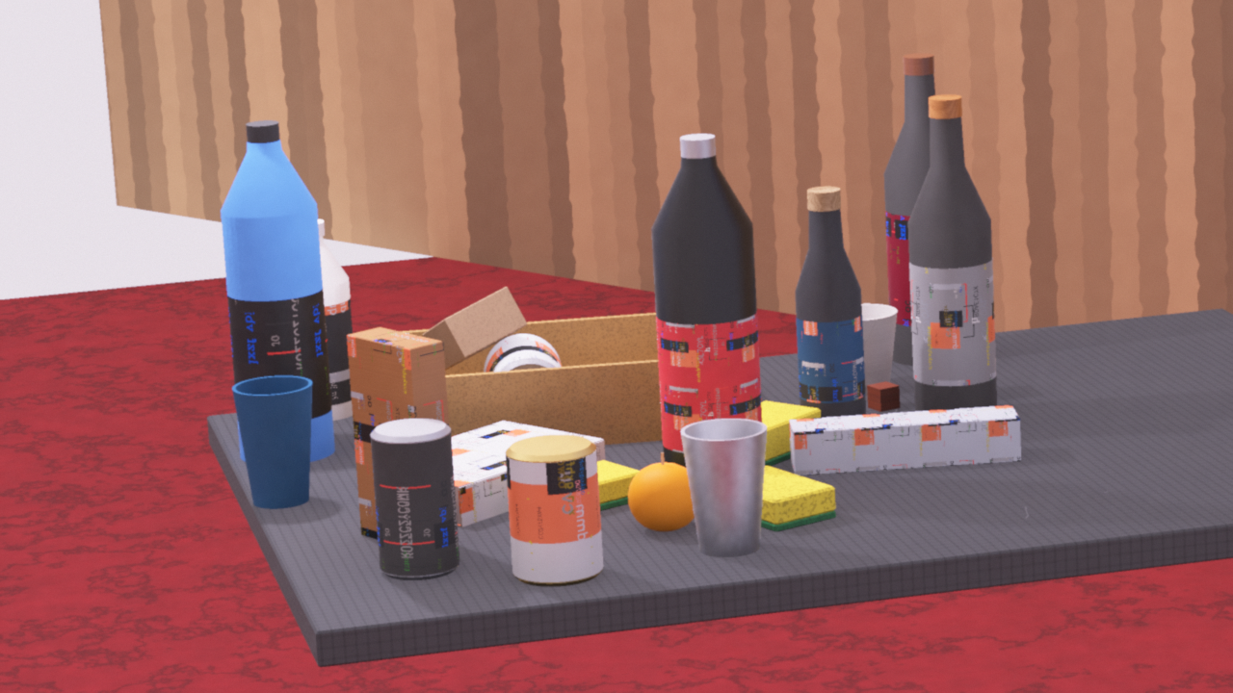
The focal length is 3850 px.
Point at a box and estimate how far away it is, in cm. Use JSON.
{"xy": [905, 440], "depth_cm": 339.9}
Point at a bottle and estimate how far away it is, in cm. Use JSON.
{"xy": [951, 276], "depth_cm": 350.0}
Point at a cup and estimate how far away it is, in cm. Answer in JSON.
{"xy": [275, 438], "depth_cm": 337.0}
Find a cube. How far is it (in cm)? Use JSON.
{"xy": [883, 397], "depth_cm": 360.4}
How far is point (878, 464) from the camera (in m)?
3.403
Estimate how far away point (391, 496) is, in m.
3.138
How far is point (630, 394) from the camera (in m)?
3.535
